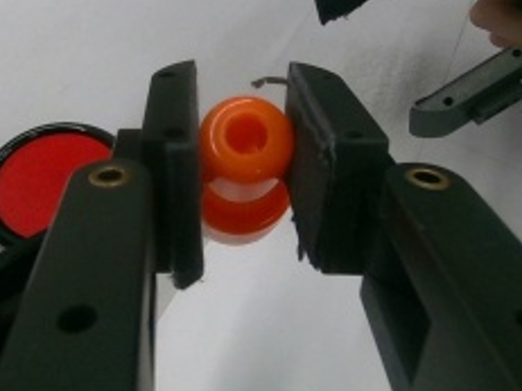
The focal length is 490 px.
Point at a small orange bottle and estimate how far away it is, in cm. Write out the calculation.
Pixel: (245, 134)
Edge pixels: (246, 98), (246, 242)
Size in pixels = 242 - 98 = 144 px
Real size: about 3.3 cm
Depth = focal length * real size / size in pixels = 490 * 3.3 / 144 = 11.2 cm
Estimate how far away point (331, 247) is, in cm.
8.9
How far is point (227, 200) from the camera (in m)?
0.11
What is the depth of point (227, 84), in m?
0.27
